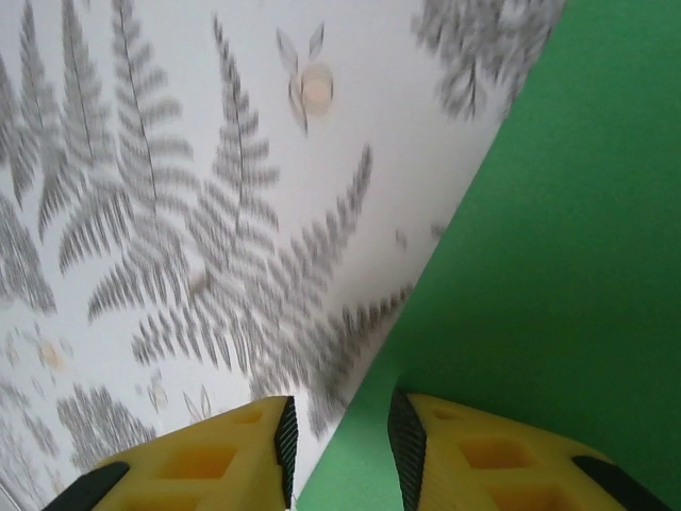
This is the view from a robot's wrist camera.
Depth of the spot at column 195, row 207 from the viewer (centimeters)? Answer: roughly 10.3 cm
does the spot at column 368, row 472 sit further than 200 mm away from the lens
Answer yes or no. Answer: no
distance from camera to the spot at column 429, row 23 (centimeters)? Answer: roughly 6.9 cm
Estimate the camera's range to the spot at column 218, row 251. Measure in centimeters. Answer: roughly 10.3 cm
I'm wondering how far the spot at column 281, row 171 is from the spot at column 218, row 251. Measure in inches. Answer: roughly 1.1 in
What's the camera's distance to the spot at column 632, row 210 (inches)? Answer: roughly 2.4 in
